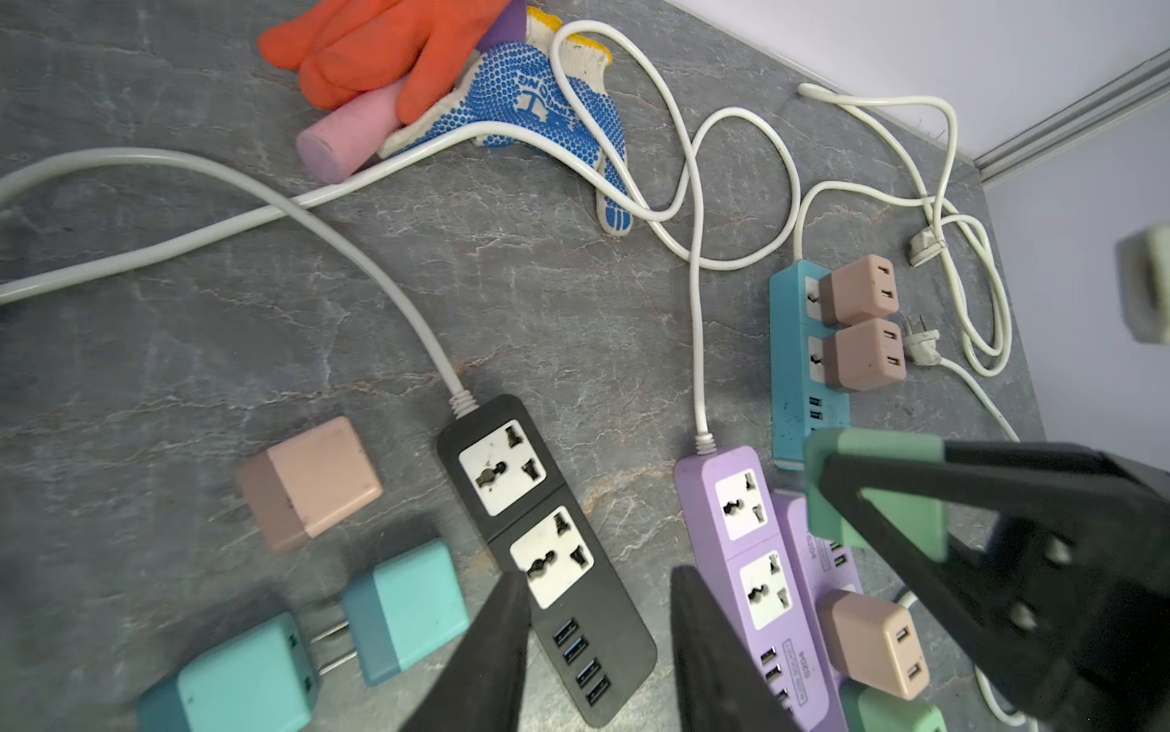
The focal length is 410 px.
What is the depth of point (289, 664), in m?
0.167
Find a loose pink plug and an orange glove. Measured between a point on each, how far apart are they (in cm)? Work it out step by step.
Loose pink plug: pixel (309, 482), depth ~ 18.1 cm
Orange glove: pixel (392, 50), depth ~ 23.0 cm
Difference across the image ~ 21.3 cm
Depth difference = 23.0 - 18.1 = 4.9 cm
Straight-line distance = sqrt(difference across the image**2 + depth difference**2) = sqrt(21.3**2 + 4.9**2) = 21.9 cm
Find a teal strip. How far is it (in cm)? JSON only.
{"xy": [791, 380], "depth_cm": 32.0}
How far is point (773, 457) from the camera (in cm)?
32.0
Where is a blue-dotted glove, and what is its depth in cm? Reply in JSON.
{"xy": [538, 101], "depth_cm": 28.7}
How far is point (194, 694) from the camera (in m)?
0.153
